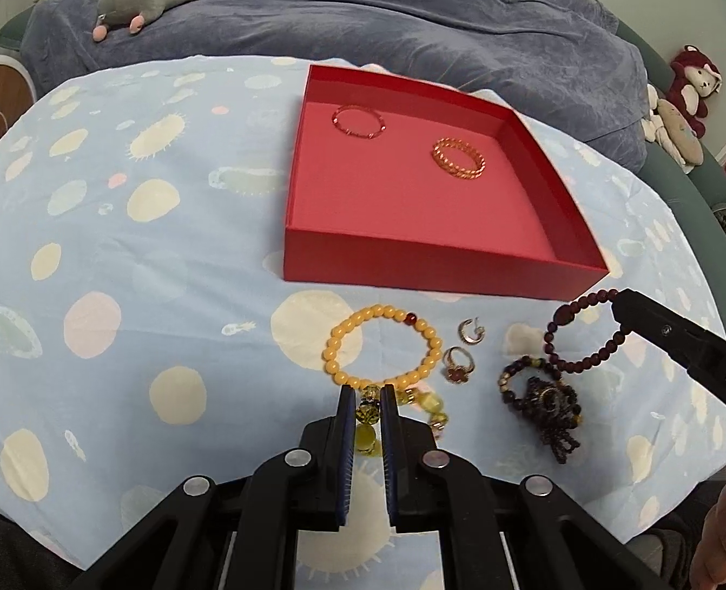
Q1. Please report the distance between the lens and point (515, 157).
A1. 327 mm

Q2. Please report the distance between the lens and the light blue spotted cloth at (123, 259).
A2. 183 mm

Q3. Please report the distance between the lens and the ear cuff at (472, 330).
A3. 212 mm

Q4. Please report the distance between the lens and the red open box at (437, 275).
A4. 203 mm

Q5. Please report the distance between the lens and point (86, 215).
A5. 193 mm

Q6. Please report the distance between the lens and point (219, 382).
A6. 163 mm

